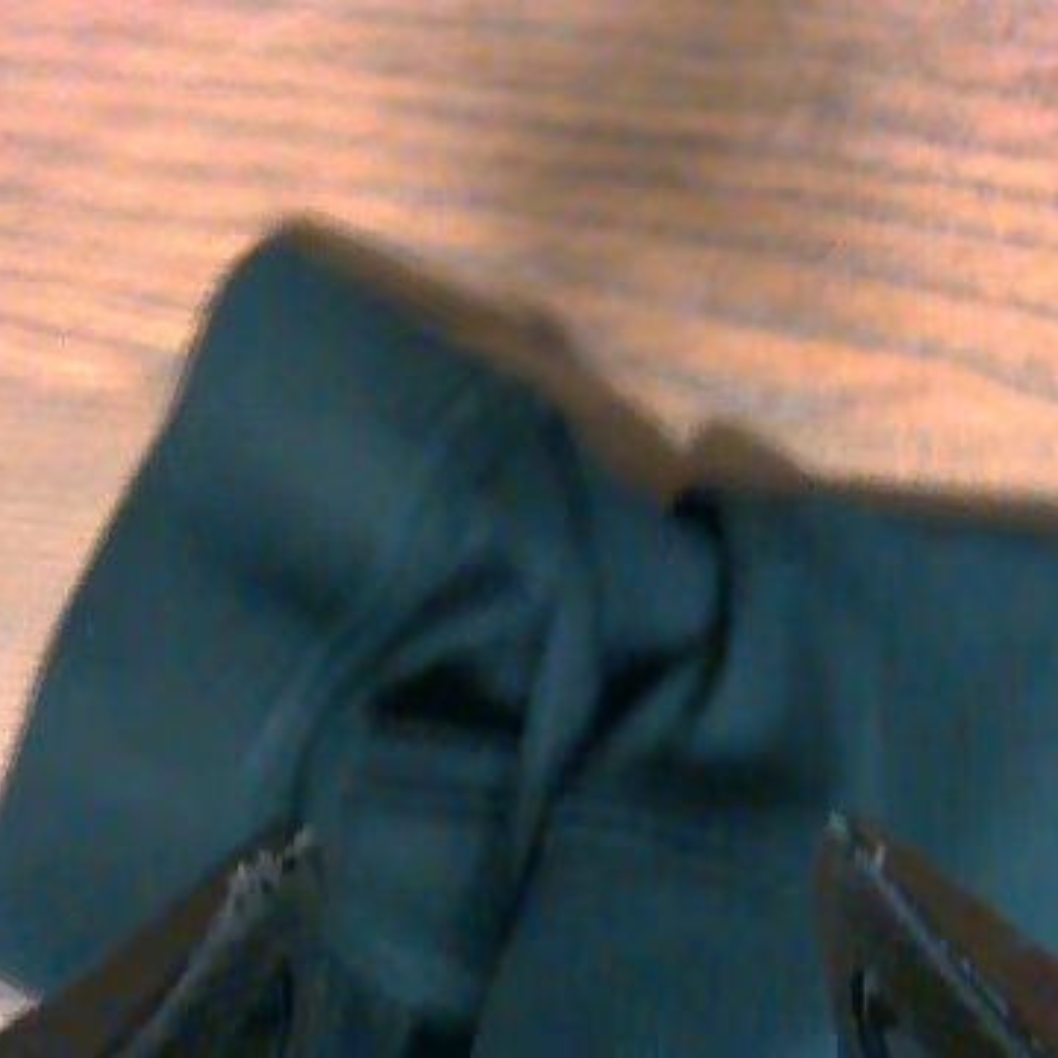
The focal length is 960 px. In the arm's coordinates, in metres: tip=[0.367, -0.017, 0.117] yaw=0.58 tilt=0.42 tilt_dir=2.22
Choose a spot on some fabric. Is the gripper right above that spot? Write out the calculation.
Fabric: at (559, 689)
Where the gripper would land: (582, 669)
Error right in the picture ≈ -0.005 m
Error up in the picture ≈ -0.004 m
Picture right, in the arm's axes = (cos(yaw), sin(yaw)) = (cos(0.58), sin(0.58)) = (0.836, 0.548)
Picture up, in the arm's axes = (-sin(yaw), cos(yaw)) = (-0.548, 0.836)
Move = error right × picture right + error up × picture up = -0.005 × (0.836, 0.548) + (-0.004) × (-0.548, 0.836) = (-0.002, -0.006) m
Target = tip + move = (0.367, -0.017) + (-0.002, -0.006) = (0.365, -0.023) m
Length of the move = √((-0.002)² + (-0.006)²) = 0.006 m
Lined up (within 0.02 m)? 0.006 < 0.02, so yes
